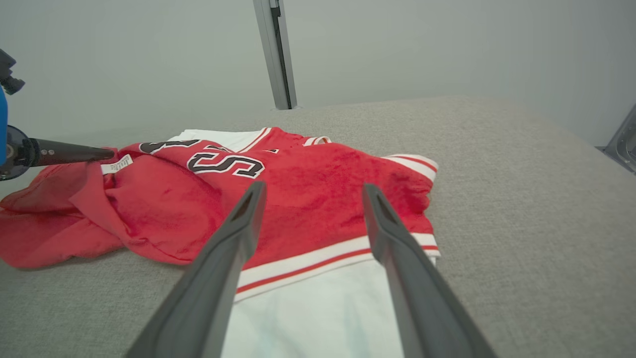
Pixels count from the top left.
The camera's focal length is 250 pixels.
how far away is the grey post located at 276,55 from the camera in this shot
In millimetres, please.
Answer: Approx. 613 millimeters
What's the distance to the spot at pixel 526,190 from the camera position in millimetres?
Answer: Approx. 216 millimeters
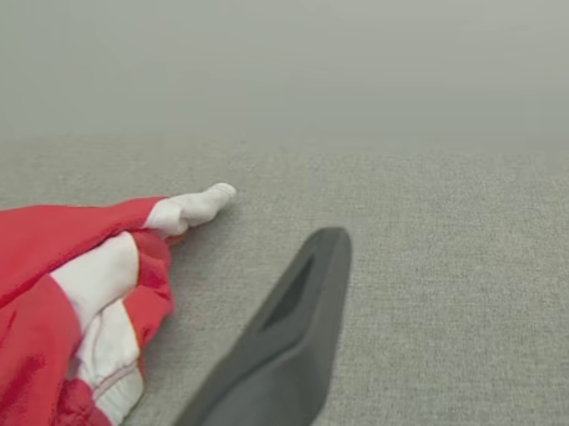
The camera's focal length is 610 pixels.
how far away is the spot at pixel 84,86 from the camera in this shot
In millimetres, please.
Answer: Approx. 828 millimeters
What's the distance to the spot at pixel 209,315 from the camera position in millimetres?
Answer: Approx. 288 millimeters
